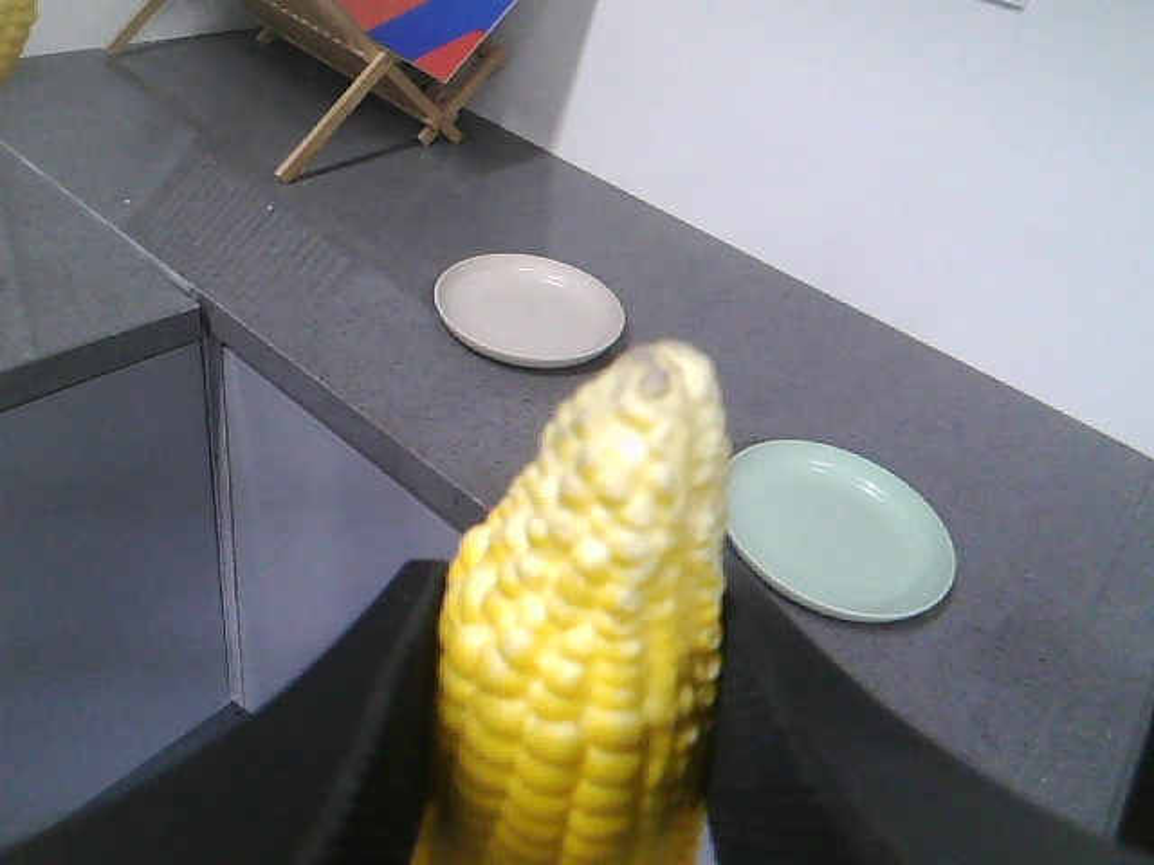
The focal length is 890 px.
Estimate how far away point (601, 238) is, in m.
1.13
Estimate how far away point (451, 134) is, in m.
1.26
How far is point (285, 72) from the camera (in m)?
1.36
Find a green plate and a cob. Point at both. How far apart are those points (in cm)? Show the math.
Green plate: pixel (832, 530), depth ≈ 76.8 cm
Cob: pixel (579, 665), depth ≈ 9.6 cm
Difference across the image ≈ 22.9 cm
Depth difference = 76.8 - 9.6 = 67.2 cm
Straight-line distance = √(difference across the image² + depth difference²) = √(22.9² + 67.2²) = 71.0 cm
